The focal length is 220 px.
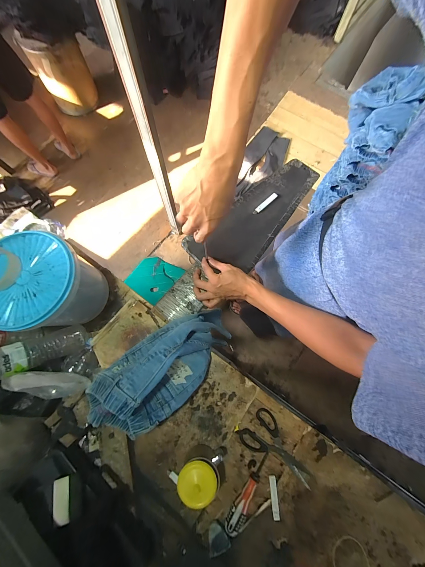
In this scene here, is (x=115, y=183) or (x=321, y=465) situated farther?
(x=115, y=183)

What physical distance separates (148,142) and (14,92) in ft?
3.97

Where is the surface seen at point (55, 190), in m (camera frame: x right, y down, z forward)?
(-1.299, -0.769, 1.806)

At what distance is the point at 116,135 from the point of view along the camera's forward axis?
1.96m

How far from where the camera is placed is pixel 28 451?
1.510ft

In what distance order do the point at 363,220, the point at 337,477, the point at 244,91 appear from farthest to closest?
the point at 337,477 > the point at 363,220 > the point at 244,91

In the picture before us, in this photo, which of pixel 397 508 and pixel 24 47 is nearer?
pixel 397 508

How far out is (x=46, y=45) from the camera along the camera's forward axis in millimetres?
1633

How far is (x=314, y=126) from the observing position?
210.4 cm

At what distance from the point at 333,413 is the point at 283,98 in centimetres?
279.3

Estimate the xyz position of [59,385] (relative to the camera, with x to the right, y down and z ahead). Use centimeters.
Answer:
(-30.2, 20.2, 43.2)

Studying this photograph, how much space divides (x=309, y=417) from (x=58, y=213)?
7.490 feet

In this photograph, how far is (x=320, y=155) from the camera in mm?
1950

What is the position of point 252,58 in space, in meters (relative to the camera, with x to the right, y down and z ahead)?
(0.043, -0.237, 0.230)

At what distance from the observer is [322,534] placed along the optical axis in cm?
49.8

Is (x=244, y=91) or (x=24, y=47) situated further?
(x=24, y=47)

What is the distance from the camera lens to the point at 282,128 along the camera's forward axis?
6.775 ft

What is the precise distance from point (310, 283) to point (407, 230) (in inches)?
9.14

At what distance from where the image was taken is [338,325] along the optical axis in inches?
15.91

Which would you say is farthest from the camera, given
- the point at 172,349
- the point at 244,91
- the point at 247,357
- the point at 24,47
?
the point at 24,47

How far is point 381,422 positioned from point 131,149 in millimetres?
2303

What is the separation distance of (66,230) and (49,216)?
0.763ft

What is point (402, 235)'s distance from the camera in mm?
243
